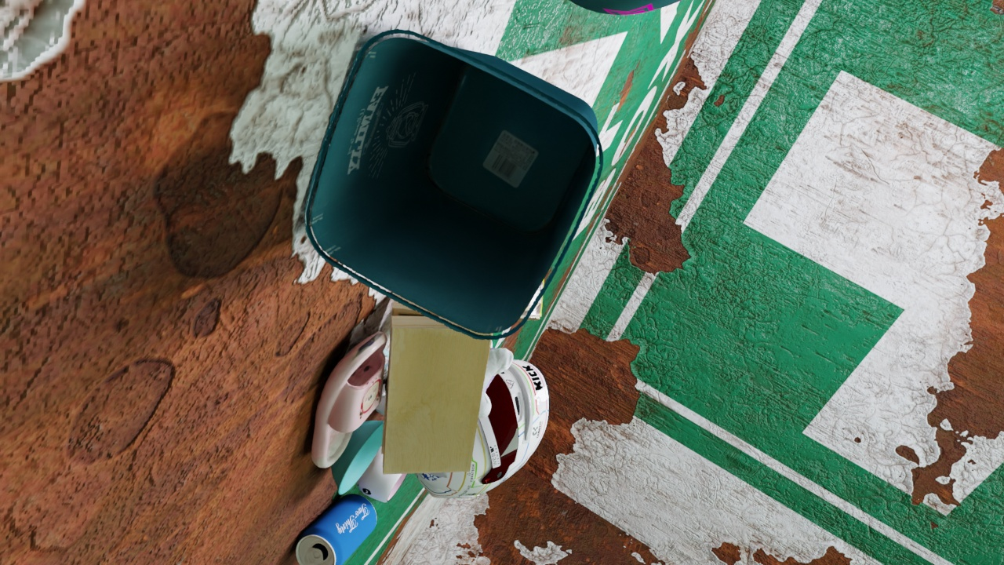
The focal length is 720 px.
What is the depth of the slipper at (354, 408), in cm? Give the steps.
Edges: (383, 331), (316, 465)
Real size across the view ≈ 18.5 cm
Apparent size = √((383 − 316)² + (465 − 331)²) = 150 px
Depth = focal length × real size ÷ apparent size = 720 × 18.5 ÷ 150 = 88.8 cm
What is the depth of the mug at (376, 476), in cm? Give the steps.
Edges: (382, 448), (357, 486)
Real size across the view ≈ 8.0 cm
Apparent size = √((382 − 357)² + (486 − 448)²) = 45 px
Depth = focal length × real size ÷ apparent size = 720 × 8.0 ÷ 45 = 128.0 cm
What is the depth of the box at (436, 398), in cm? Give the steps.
Edges: (410, 309), (402, 473)
Real size across the view ≈ 21.4 cm
Apparent size = √((410 − 402)² + (473 − 309)²) = 164 px
Depth = focal length × real size ÷ apparent size = 720 × 21.4 ÷ 164 = 94.0 cm
